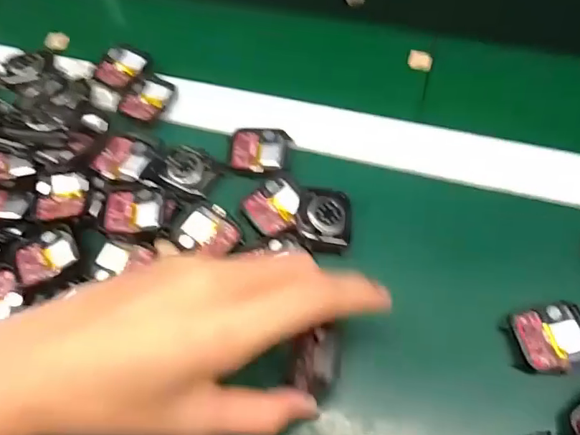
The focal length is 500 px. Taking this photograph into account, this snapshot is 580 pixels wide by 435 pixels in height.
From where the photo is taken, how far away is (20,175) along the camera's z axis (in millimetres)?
356

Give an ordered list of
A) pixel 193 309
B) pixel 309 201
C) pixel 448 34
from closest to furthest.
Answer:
pixel 193 309, pixel 309 201, pixel 448 34

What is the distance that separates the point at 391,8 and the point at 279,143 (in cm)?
74.2

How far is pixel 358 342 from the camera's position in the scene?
405 mm

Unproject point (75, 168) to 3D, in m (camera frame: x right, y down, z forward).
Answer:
(-0.152, -0.035, 0.355)

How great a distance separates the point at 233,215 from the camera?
0.342m

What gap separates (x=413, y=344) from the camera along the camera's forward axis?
39.1cm

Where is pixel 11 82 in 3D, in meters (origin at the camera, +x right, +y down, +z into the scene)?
(-0.230, -0.111, 0.411)

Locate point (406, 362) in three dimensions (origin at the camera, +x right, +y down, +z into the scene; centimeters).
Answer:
(9.0, 11.2, 38.9)

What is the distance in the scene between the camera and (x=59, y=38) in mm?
453

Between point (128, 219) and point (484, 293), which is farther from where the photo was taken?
point (484, 293)

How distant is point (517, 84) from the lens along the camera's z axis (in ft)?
2.768

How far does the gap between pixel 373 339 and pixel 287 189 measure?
5.76 inches

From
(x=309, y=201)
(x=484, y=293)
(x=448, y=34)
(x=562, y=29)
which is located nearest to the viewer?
(x=309, y=201)

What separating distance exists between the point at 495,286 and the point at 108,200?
28.0 centimetres

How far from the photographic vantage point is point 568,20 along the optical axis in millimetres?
757

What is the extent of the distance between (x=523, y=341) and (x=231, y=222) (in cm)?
19.4

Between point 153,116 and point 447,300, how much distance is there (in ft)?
0.868

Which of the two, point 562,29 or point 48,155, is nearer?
point 48,155

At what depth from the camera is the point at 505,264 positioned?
361 millimetres

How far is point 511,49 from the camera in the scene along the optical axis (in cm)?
82.8

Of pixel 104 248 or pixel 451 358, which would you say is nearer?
pixel 104 248

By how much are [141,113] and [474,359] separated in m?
0.307
